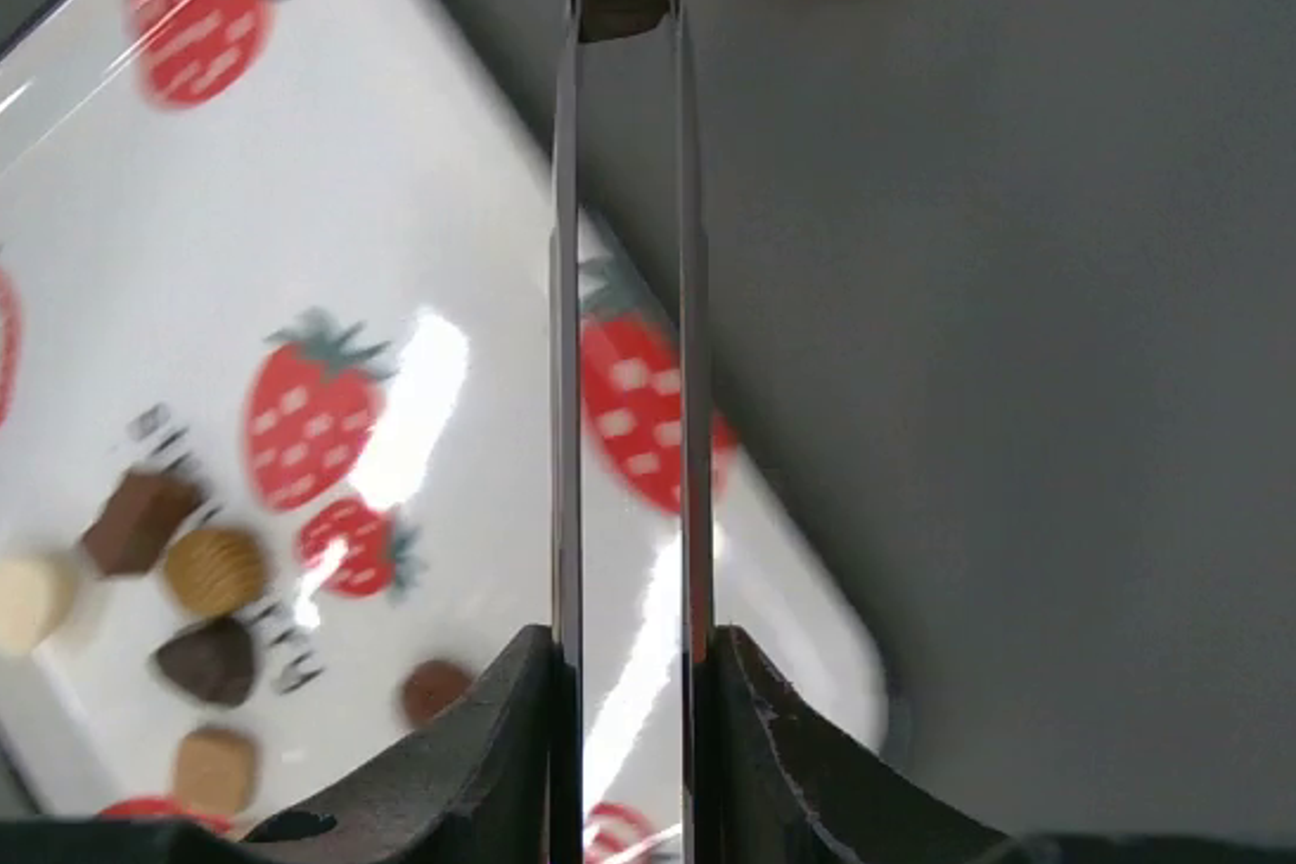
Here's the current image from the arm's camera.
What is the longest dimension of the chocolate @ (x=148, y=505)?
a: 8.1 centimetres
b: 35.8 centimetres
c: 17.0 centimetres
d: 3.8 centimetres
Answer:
d
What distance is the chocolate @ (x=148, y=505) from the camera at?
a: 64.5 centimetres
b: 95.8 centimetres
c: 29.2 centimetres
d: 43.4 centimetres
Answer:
c
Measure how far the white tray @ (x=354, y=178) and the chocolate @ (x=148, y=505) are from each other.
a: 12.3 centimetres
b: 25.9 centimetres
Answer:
a
